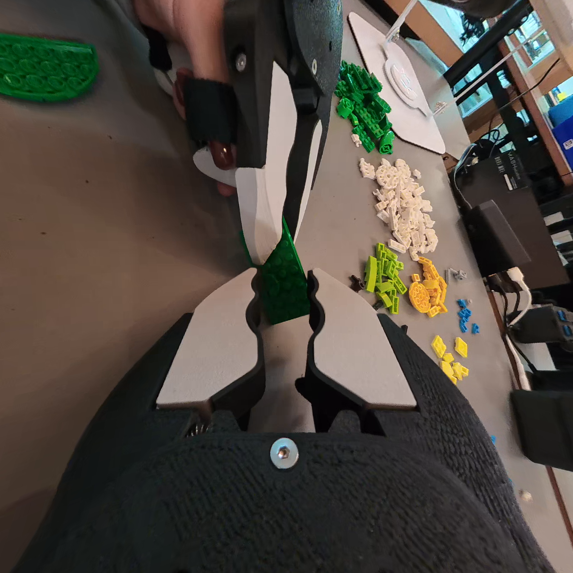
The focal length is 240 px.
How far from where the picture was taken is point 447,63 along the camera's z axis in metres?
0.544

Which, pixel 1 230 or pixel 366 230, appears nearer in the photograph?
pixel 1 230

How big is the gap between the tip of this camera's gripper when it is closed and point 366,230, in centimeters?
13.2

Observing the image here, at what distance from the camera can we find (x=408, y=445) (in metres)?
0.055

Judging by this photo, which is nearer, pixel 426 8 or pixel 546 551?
pixel 546 551

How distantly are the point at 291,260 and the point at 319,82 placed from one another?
9.5cm

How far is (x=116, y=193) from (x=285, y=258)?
0.319ft

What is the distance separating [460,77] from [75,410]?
0.894 m

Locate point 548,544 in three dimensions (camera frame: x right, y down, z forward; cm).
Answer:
(27.2, 26.8, 25.0)

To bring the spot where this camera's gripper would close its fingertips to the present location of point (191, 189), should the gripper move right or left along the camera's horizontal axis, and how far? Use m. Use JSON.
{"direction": "left", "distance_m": 0.060}

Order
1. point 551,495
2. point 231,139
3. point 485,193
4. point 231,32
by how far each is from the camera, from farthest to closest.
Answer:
point 485,193
point 551,495
point 231,139
point 231,32

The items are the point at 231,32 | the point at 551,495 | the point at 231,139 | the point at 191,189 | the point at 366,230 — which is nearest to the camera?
the point at 231,32

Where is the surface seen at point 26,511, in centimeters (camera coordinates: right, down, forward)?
(-9.2, 7.9, 8.5)

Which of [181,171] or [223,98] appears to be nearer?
[223,98]

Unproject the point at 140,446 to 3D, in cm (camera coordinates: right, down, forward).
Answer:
(-3.3, 3.6, 5.4)

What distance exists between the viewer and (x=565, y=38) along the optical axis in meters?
0.263

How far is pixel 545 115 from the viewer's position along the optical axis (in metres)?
1.329

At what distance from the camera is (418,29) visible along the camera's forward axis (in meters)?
0.471

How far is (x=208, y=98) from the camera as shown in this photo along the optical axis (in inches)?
4.12

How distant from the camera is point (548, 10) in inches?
10.26

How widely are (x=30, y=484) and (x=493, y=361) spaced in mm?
412

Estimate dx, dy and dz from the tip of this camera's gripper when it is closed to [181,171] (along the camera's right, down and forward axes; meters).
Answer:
(-0.066, -0.065, 0.008)

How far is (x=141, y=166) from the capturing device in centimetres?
14.0

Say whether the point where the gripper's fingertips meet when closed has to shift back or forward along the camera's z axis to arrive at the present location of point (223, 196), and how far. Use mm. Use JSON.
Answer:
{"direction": "forward", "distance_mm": 18}

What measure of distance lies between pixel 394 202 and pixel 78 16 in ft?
0.922

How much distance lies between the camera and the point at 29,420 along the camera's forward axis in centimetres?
9.1

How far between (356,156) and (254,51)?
0.209 m
